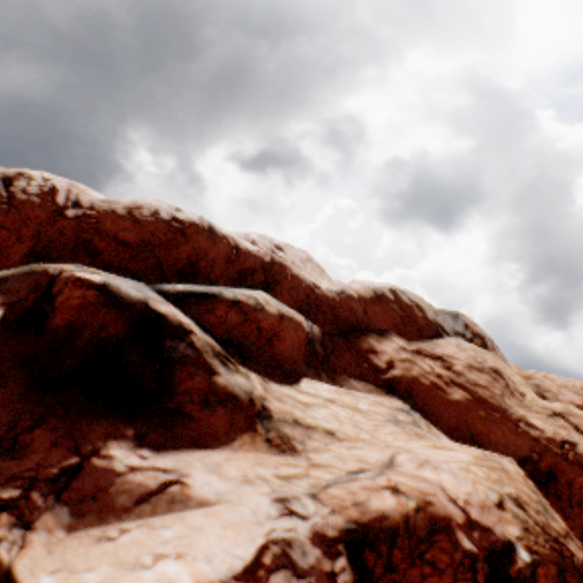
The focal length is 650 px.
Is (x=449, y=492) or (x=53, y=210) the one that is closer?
(x=449, y=492)

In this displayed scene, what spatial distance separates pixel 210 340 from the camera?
78.5 feet

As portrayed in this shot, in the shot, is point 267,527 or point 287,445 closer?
point 267,527

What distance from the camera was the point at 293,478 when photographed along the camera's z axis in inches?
758

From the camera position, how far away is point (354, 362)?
30.6 meters

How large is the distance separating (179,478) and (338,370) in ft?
42.1

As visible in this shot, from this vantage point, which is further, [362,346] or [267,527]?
[362,346]

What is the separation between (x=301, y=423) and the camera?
22188 mm

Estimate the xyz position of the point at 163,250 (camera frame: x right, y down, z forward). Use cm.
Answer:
(-554, -183, 2844)

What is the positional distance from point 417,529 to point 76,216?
64.3 ft

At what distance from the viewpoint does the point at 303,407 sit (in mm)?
23617

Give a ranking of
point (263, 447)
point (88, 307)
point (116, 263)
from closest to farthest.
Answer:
point (263, 447) → point (88, 307) → point (116, 263)

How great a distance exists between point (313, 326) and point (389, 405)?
514 cm

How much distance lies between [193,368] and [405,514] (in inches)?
327

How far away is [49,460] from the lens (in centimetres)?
1805

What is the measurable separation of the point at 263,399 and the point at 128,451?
5.05 m

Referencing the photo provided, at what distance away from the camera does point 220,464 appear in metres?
19.3

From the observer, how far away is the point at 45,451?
60.0 feet

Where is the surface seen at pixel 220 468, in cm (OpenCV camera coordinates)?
(-198, 494, 1911)

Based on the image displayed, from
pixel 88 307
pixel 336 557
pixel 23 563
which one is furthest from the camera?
pixel 88 307

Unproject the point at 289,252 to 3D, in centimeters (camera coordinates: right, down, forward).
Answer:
(-8, -262, 4263)

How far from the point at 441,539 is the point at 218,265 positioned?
16053 mm

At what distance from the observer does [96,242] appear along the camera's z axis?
28091mm
